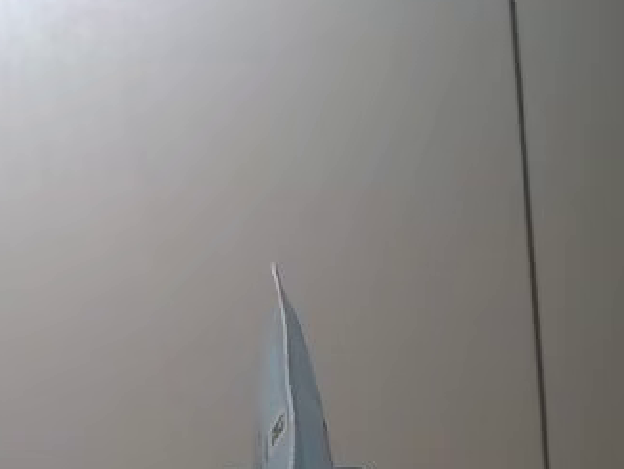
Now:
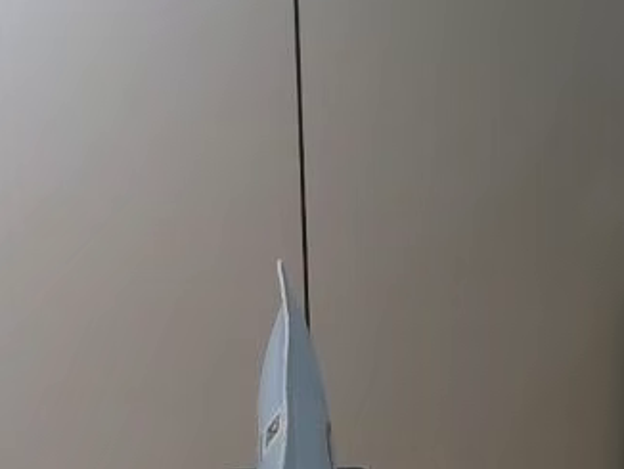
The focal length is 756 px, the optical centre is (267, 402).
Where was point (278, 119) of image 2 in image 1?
[507, 206]
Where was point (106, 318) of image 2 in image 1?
[356, 404]
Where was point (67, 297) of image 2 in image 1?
[322, 388]
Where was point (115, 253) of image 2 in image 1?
[363, 345]
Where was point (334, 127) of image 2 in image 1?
[560, 206]
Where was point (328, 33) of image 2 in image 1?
[551, 120]
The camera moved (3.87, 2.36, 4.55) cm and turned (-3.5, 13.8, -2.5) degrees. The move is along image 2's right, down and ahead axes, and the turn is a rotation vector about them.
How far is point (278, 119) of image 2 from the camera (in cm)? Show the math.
Same point in image 1: (507, 206)
Lens distortion: small
Without the rotation = (507, 206) rotated by (3.5, -13.8, 2.5) degrees = (329, 173)
Disparity in y = 173 - 119 = 54 px
Pixels from centre = 173 - 402 = -229 px
Depth = (focal length × move down - pixels from centre × move ahead) / disparity = (756 × 2.36 - (-229) × 4.55) / 54 = (1784.16 - (-1041.95)) / 54 = 2826.11 / 54 = 52.3 cm
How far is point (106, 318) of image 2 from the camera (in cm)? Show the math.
Same point in image 1: (356, 404)
Lens distortion: small
Without the rotation = (356, 404) rotated by (3.5, -13.8, 2.5) degrees = (174, 357)
Disparity in x = 174 - 106 = 68 px
Pixels from centre = 174 - 267 = -93 px
Depth = (focal length × move right - pixels from centre × move ahead) / disparity = (756 × 3.87 - (-93) × 4.55) / 68 = (2925.72 - (-423.15)) / 68 = 3348.87 / 68 = 49.2 cm
